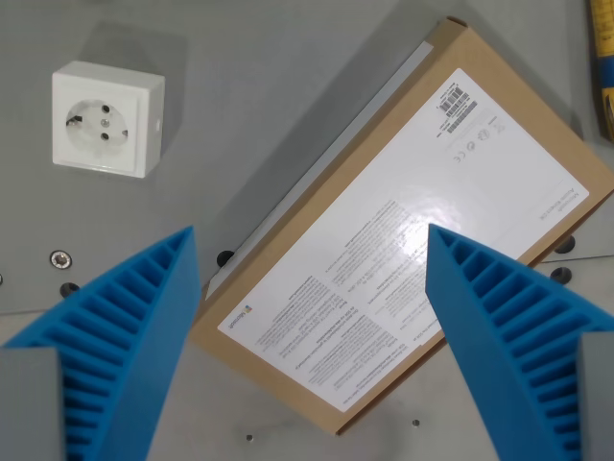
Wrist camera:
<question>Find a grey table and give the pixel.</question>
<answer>(259, 78)</answer>
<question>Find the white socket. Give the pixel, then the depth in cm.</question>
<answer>(106, 117), 39.5 centimeters</answer>
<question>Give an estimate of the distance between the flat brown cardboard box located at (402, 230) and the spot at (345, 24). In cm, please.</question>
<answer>~14.8 centimeters</answer>
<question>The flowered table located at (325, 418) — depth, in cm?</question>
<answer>not found</answer>
